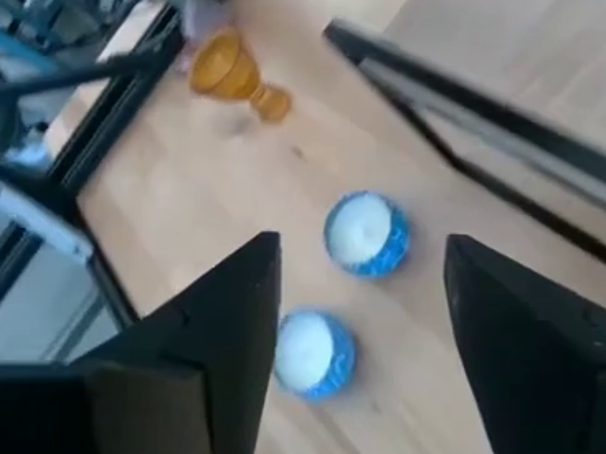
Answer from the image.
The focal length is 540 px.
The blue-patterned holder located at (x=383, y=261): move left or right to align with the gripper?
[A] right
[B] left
B
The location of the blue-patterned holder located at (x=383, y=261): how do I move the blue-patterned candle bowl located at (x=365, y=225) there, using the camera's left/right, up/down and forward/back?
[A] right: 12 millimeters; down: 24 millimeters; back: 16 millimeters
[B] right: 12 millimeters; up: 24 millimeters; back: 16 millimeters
A
